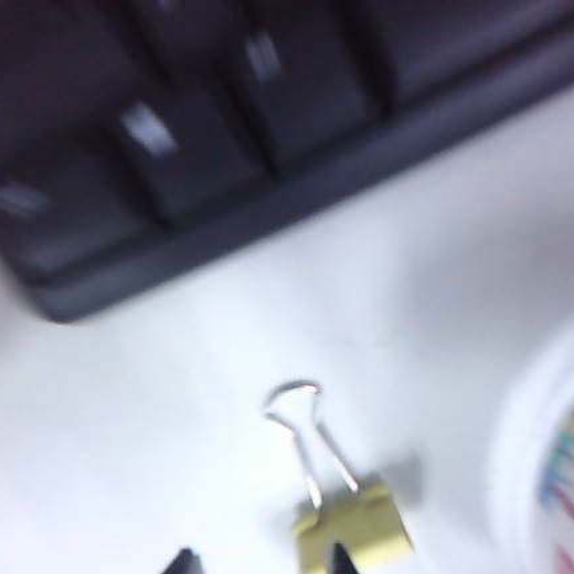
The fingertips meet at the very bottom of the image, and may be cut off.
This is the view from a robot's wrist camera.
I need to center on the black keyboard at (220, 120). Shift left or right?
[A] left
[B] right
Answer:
A
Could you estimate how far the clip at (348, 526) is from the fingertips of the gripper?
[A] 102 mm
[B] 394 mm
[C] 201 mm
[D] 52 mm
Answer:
D
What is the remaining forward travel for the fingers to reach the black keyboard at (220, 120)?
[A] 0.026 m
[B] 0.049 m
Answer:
B
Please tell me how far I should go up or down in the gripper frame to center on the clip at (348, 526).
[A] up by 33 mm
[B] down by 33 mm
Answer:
B
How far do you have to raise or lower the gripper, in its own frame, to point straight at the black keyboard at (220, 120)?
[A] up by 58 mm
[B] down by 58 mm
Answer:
A
